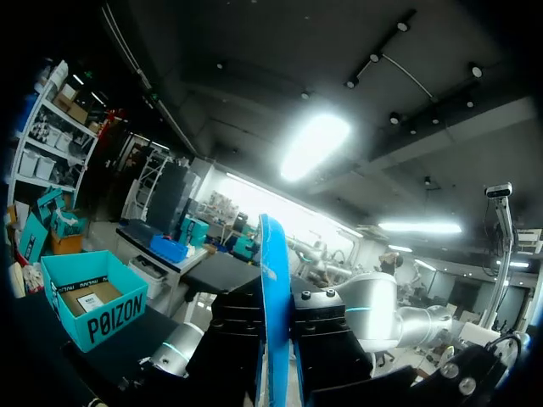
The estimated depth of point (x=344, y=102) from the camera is 1670 millimeters.
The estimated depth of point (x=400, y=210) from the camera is 3308 millimeters.
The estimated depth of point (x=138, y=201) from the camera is 2991 millimeters.
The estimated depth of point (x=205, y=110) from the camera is 2958 millimeters.
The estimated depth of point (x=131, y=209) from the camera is 2910 millimeters.
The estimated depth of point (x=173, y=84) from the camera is 1978 millimeters.
